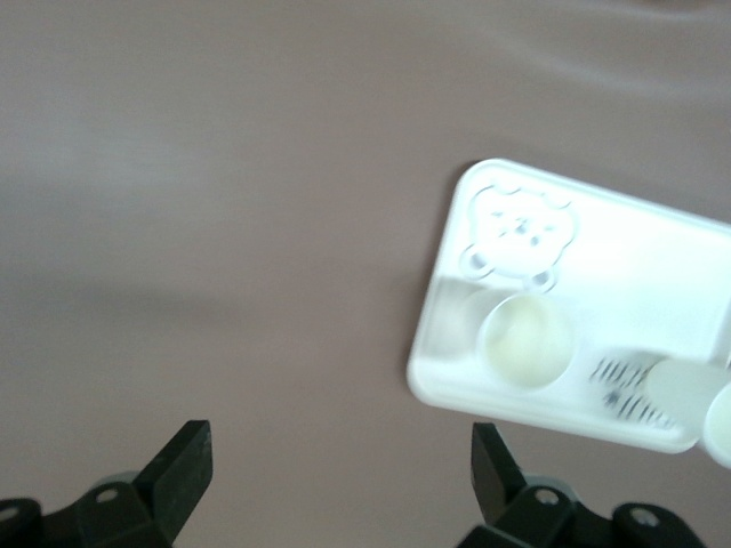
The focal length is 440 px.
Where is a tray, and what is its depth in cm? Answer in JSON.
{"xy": [640, 247], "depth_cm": 41.0}
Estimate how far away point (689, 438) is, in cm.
44.2
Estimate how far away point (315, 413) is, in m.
0.397
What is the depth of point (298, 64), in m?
0.360
